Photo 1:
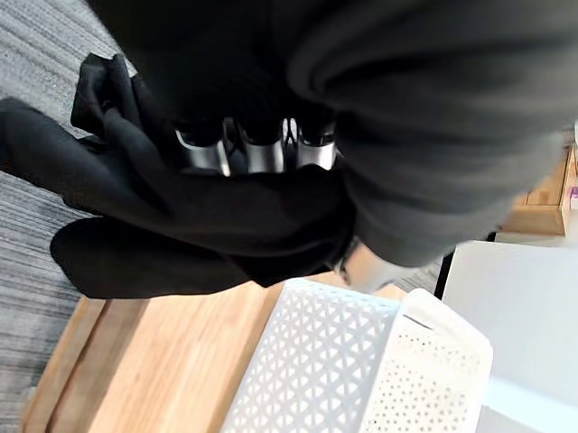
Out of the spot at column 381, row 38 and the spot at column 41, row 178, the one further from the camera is the spot at column 41, row 178.
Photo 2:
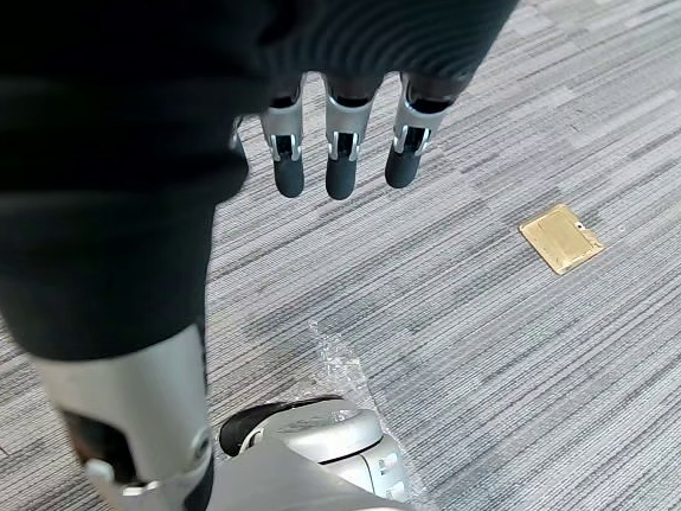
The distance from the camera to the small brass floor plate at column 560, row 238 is 0.71 metres.
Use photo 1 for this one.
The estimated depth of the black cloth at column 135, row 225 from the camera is 0.10 metres.
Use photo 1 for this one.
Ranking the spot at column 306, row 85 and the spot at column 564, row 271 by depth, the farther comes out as the spot at column 564, row 271.
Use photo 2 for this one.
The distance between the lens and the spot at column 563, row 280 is 0.67 metres.
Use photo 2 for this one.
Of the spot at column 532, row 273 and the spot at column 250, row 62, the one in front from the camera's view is the spot at column 250, row 62.
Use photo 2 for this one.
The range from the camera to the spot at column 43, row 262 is 0.06 metres.
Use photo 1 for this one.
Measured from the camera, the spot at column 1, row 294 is 0.49 metres away.
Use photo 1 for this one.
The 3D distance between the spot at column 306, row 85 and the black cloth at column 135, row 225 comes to 0.08 metres.
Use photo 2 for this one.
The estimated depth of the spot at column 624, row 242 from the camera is 0.73 metres.
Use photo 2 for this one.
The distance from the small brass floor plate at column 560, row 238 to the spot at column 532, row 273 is 0.10 metres.
